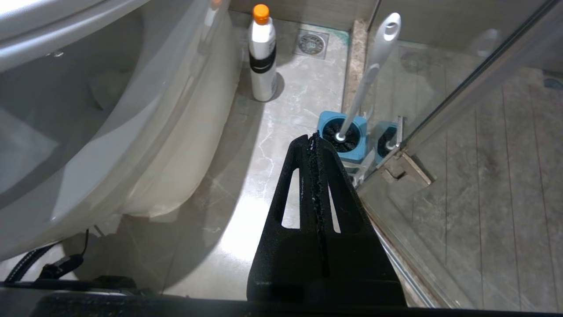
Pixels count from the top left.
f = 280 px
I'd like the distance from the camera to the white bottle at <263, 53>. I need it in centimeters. 53.0 centimeters
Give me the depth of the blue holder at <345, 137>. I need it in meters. 0.510 meters
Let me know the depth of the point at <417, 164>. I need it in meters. 0.340 meters
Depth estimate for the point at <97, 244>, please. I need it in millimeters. 575 millimeters
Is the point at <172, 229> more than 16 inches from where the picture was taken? yes
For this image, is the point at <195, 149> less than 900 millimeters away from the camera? yes
